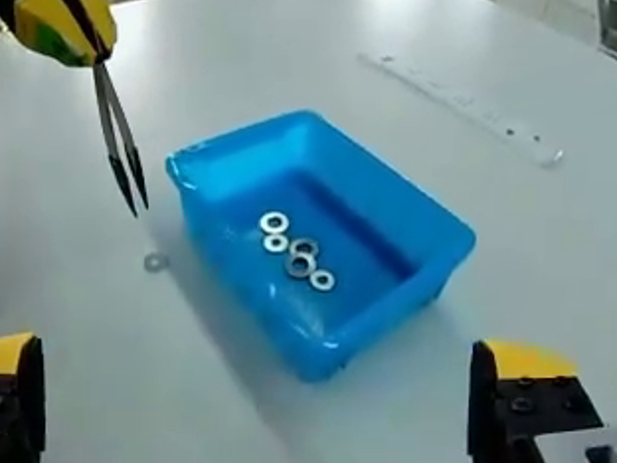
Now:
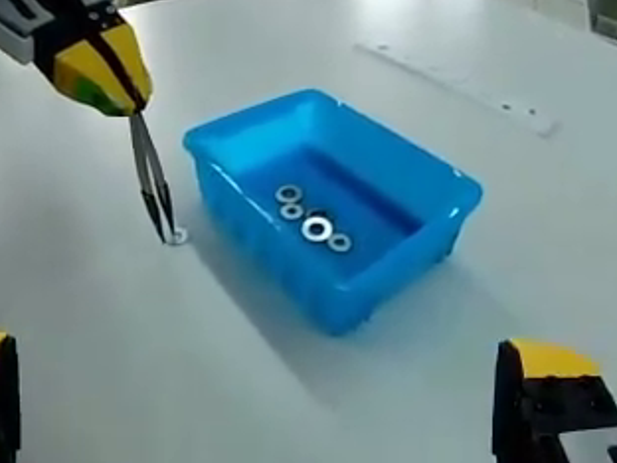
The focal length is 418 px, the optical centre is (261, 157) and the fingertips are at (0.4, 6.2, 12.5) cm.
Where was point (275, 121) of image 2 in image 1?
[266, 144]
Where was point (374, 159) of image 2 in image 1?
[367, 191]
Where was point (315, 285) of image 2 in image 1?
[292, 334]
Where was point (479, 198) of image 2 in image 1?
[472, 246]
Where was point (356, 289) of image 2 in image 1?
[333, 346]
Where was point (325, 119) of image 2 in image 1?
[318, 144]
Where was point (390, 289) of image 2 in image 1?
[372, 336]
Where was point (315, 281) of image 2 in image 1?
[292, 330]
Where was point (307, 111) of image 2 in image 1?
[300, 135]
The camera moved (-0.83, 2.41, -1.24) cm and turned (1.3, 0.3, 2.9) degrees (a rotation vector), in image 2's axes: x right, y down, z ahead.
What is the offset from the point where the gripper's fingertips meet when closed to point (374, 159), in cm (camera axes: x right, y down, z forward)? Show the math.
Same point in image 1: (367, 191)
Lens distortion: small
Without the rotation = (367, 191) rotated by (-1.3, -0.3, -2.9) degrees = (367, 195)
Parallax in y = 195 - 159 = 36 px
Pixels from centre = 195 - 157 = 38 px
Depth = (focal length * move down - pixels from centre * move ahead) / parallax = (418 * 2.41 - 38 * (-1.24)) / 36 = (1007.38 - (-47.12)) / 36 = 1054.5 / 36 = 29.3 cm
Right of the camera ≈ 8.2 cm
Down from the camera ≈ 0.1 cm
Offset = (right, down, depth) - fingertips = (8.2, 0.1, 29.3) - (0.4, 6.2, 12.5) = (7.8, -6.1, 16.8) cm
Between the fingers? no
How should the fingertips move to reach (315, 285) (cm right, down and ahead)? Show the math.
Same point in image 1: (292, 334)
Lens distortion: too large to triangulate
Depth ≈ 19.7 cm
Right of the camera ≈ 2.6 cm
Down from the camera ≈ 6.3 cm
Offset = (right, down, depth) - fingertips = (2.6, 6.3, 19.7) - (0.4, 6.2, 12.5) = (2.2, 0.1, 7.2) cm
Between the fingers? no
